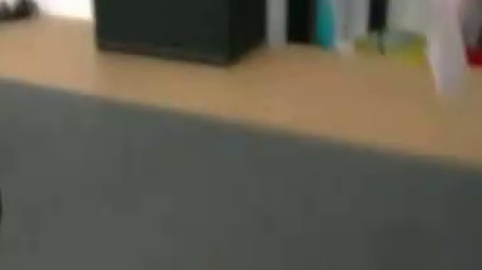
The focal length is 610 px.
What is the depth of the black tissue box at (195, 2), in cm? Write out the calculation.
Real span ≈ 22.7 cm
Edge pixels: (93, 0), (266, 5)
Apparent span = sqrt((266 - 93)^2 + (5 - 0)^2) = 173 px
Distance = focal length * real span / apparent span = 610 * 22.7 / 173 = 80.0 cm
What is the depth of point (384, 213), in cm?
44.9
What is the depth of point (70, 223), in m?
0.45
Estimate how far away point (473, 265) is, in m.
0.39
